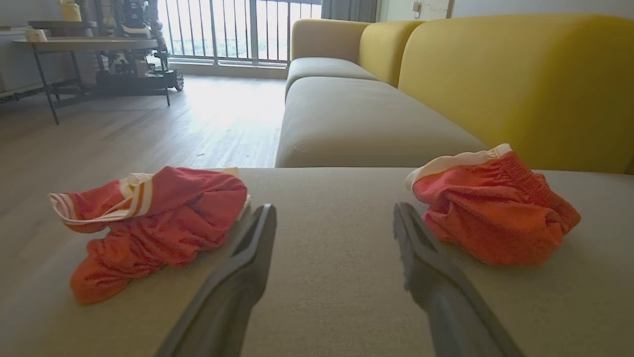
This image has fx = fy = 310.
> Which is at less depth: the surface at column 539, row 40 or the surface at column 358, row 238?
The surface at column 358, row 238, it seems.
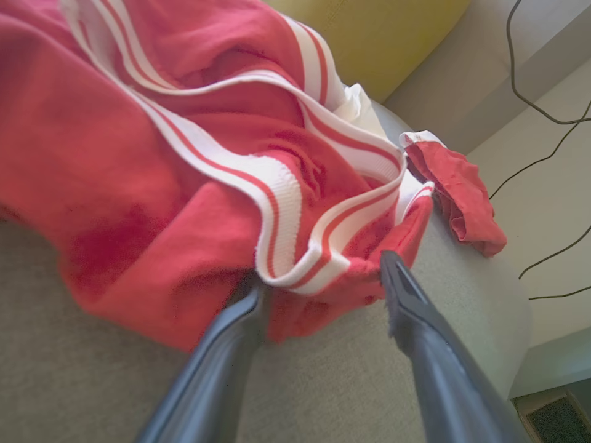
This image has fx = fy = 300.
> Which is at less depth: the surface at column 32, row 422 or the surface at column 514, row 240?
The surface at column 32, row 422, it seems.
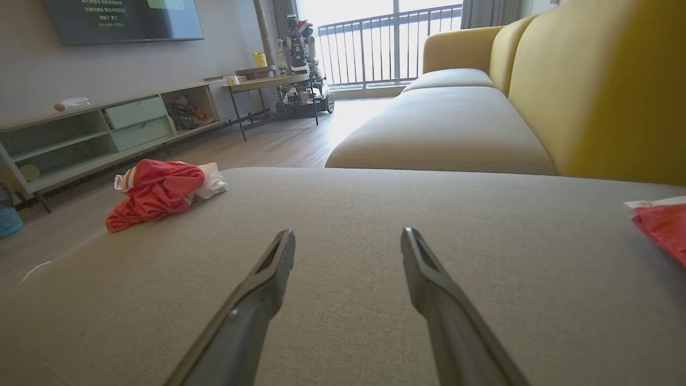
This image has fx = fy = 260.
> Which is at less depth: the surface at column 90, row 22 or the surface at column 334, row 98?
The surface at column 90, row 22, it seems.
